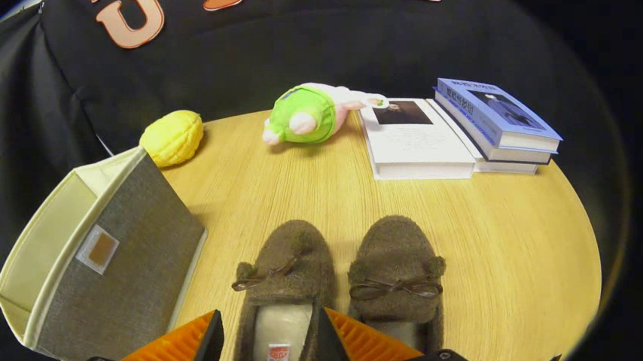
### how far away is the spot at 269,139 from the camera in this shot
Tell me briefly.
42.4 cm from the camera.

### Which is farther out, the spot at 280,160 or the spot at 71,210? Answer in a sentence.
I'd go with the spot at 280,160.

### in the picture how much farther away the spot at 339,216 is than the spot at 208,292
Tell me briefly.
7.6 cm, approximately.

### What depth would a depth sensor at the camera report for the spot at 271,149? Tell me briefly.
Depth: 47.8 cm.

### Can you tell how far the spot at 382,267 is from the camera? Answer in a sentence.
The spot at 382,267 sits about 17.7 cm away.

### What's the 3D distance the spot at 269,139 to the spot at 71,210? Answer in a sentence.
They're about 34.9 cm apart.

